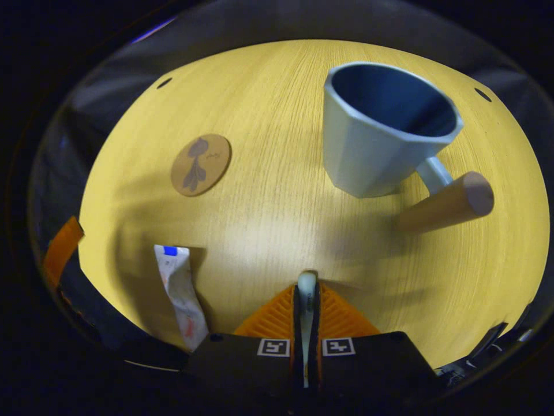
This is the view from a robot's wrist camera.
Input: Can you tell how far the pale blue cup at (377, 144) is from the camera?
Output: 73 millimeters
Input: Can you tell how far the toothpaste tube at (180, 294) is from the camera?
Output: 141 millimeters
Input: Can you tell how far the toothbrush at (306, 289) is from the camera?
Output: 132 millimeters
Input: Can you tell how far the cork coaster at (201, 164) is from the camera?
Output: 203 millimeters
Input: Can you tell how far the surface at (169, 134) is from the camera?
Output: 236 millimeters
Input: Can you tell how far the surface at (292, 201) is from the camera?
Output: 170 millimeters
